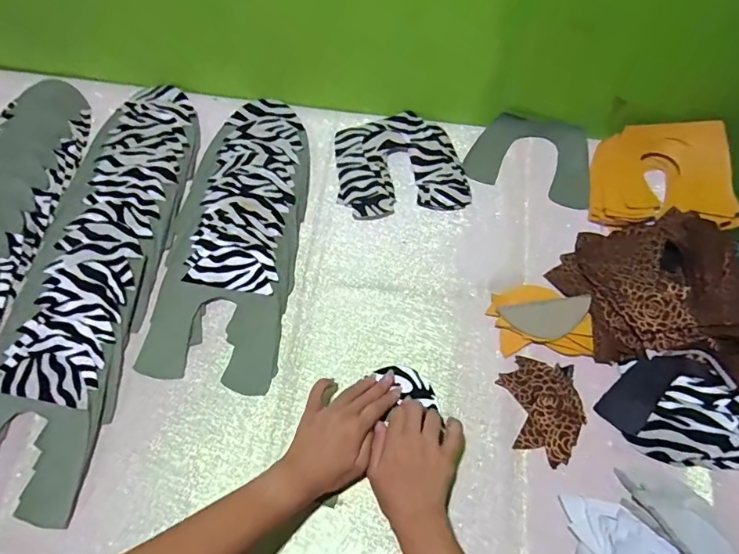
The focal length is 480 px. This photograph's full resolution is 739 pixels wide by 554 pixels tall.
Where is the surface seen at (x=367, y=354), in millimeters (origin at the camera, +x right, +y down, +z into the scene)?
(-2, 89, 551)

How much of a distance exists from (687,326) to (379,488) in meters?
0.360

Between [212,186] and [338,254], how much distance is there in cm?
19.1

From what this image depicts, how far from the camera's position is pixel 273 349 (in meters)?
0.547

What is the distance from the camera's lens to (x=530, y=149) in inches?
26.10

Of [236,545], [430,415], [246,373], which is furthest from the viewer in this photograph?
[246,373]

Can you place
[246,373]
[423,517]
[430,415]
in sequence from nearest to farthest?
[423,517], [430,415], [246,373]

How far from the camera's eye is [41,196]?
0.618 meters

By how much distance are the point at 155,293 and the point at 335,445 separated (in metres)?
0.289

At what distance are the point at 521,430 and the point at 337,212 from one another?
34.1cm

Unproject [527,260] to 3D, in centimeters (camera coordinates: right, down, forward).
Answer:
(19.5, -2.1, 59.5)

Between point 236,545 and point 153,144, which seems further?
point 153,144

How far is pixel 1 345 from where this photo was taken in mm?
537

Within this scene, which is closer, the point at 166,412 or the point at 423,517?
the point at 423,517

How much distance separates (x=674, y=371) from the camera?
0.512 metres

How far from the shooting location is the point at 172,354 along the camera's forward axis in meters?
0.542

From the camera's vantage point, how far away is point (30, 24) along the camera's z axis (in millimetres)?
1341

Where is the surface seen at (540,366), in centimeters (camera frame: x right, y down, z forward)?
(19.0, 10.0, 53.5)

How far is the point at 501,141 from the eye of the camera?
2.188 feet

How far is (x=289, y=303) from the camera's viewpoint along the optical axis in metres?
0.571

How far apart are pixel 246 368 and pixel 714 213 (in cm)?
58.5

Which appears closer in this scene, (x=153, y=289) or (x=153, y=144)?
(x=153, y=289)

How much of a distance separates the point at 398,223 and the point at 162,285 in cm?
30.1
